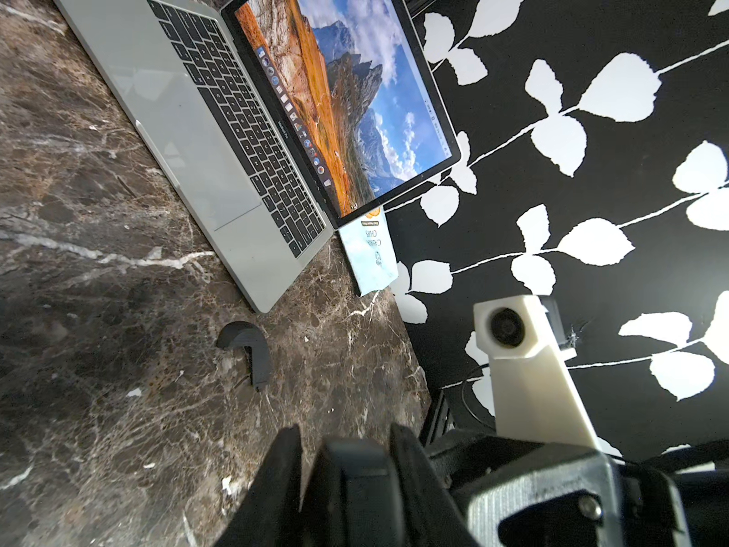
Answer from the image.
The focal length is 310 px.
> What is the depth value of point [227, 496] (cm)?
Around 20.8 cm.
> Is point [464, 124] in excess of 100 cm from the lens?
No.
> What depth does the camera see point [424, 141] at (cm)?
Around 41.2 cm.
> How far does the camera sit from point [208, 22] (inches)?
Around 13.3 in.
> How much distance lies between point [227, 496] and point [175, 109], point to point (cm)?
Around 29.3 cm.
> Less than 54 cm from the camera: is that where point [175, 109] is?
Yes.
